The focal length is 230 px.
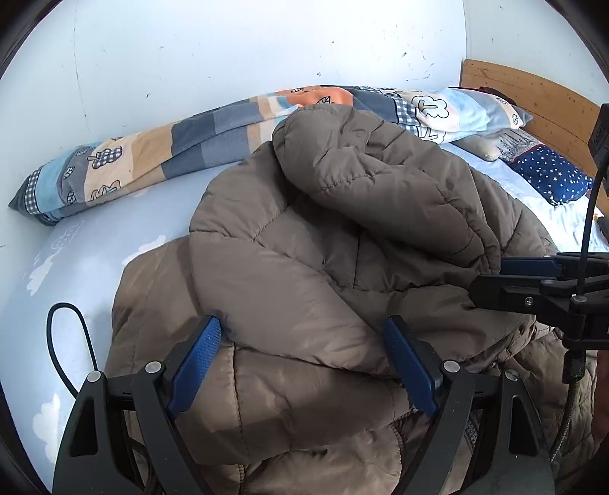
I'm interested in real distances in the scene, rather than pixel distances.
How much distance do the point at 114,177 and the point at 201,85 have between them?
56.6cm

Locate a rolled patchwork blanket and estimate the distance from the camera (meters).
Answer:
[190,149], 0.462 meters

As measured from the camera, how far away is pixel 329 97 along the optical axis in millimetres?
480

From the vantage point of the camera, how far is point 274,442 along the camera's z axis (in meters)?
0.082

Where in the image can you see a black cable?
(49, 330)

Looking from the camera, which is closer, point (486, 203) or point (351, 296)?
point (351, 296)

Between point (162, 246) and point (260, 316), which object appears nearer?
point (260, 316)

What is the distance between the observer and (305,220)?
0.464 ft

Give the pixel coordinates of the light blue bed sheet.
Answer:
[95,259]

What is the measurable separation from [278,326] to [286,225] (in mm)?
61

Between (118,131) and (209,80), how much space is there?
477 mm

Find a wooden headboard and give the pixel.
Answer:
[533,99]

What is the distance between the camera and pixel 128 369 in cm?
10.1

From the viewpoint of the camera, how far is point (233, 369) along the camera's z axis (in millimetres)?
101

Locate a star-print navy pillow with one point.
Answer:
[548,175]

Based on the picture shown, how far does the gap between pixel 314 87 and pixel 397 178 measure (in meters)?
0.849

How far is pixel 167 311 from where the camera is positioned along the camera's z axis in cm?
12.7

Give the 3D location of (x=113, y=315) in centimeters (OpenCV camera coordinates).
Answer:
(-15.9, 5.1, 14.5)

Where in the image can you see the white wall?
(228,50)

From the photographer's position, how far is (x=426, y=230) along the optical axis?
116mm

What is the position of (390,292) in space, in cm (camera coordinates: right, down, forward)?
(4.9, 2.1, 12.3)

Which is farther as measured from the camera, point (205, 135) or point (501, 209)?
point (205, 135)

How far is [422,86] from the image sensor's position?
841 mm
